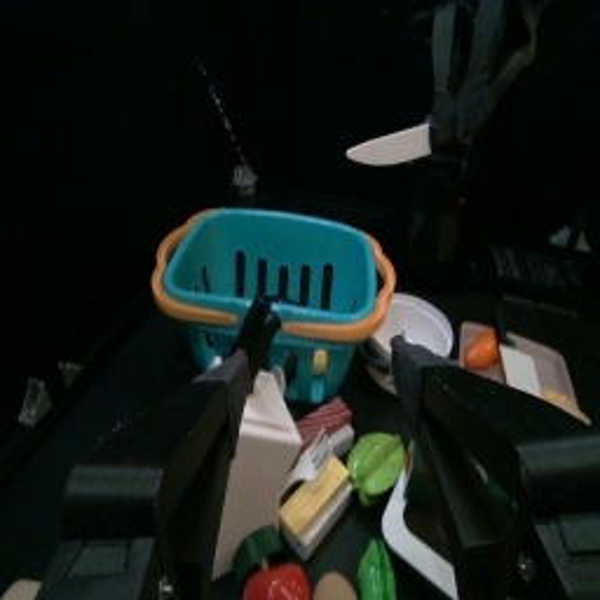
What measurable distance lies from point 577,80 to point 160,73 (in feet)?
2.36

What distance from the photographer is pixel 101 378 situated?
17.93 inches

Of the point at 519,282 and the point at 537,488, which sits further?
the point at 519,282

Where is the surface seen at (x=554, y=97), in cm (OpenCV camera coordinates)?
(46.9, -28.6, 67.5)

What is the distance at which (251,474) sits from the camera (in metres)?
0.28

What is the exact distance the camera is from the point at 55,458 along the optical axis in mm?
379

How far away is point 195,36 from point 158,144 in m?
0.18

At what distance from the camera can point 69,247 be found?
16.68 inches

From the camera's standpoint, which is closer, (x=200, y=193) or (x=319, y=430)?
(x=319, y=430)

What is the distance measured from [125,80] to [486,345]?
0.56 metres

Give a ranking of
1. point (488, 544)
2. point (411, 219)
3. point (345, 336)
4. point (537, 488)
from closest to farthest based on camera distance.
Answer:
point (537, 488)
point (488, 544)
point (345, 336)
point (411, 219)

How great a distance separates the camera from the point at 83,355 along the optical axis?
45.6cm

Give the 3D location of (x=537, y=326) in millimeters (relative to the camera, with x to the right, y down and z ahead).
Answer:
(384, 30, 591)

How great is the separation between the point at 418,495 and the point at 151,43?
561mm

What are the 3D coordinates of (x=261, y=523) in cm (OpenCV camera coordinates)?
(-3.4, 14.1, 31.0)

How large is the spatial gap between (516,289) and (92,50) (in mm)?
694

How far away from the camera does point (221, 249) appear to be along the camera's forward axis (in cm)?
51.3

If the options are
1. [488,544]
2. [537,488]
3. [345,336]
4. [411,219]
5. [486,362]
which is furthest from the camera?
[411,219]

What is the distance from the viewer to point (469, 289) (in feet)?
2.13

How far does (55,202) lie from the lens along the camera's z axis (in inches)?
15.82

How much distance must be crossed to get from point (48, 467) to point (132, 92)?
36.7cm

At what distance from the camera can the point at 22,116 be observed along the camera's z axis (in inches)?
14.14

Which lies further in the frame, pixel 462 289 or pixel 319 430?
pixel 462 289
